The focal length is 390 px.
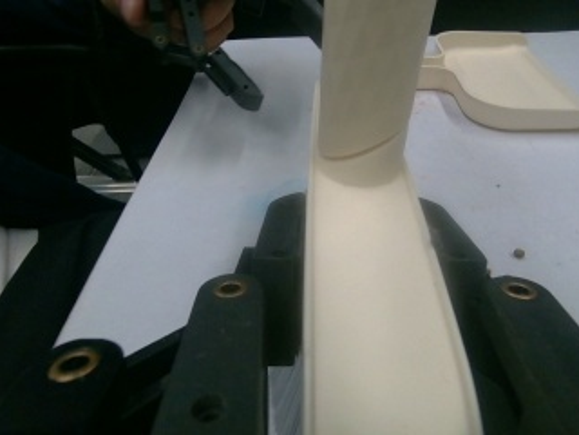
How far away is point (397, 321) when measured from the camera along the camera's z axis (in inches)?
2.74

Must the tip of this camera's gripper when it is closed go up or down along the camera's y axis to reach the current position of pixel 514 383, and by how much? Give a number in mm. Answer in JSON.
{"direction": "down", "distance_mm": 18}

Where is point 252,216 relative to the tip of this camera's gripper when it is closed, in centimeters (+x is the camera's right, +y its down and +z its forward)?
(-3.8, -0.7, 11.0)

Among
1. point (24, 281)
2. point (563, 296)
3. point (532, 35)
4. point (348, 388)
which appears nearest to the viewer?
point (348, 388)

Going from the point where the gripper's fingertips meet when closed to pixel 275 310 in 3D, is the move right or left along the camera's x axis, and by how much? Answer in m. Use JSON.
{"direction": "left", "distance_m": 0.021}

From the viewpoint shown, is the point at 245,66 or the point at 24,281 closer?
the point at 24,281

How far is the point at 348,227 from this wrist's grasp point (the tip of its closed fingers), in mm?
23

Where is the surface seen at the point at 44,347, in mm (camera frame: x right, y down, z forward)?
(-132, 70, 223)

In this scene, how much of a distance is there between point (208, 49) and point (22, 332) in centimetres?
20.4

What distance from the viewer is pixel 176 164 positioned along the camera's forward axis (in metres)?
0.27

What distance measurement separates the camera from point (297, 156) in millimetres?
264

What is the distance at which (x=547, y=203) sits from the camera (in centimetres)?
21.2

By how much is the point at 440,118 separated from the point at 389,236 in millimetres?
240

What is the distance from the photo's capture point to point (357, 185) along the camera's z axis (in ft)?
0.33

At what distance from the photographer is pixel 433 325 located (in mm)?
68

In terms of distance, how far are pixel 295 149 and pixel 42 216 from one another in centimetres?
20.1

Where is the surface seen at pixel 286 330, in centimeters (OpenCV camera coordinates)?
(0.0, 2.2, 7.9)

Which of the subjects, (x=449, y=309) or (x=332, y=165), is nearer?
(x=449, y=309)

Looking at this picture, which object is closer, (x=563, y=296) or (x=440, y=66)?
(x=563, y=296)

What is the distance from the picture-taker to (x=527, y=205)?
0.21 m

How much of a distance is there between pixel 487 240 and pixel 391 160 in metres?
0.12

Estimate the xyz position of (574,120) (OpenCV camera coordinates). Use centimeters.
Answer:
(19.9, -6.8, 25.8)

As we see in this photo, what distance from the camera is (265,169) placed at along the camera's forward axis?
25.6 cm

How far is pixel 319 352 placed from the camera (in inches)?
2.65

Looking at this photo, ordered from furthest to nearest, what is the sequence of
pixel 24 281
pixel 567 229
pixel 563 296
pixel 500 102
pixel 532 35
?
pixel 532 35 > pixel 500 102 > pixel 24 281 > pixel 567 229 > pixel 563 296

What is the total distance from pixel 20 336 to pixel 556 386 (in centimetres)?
25.6

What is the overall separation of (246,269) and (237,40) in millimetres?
421
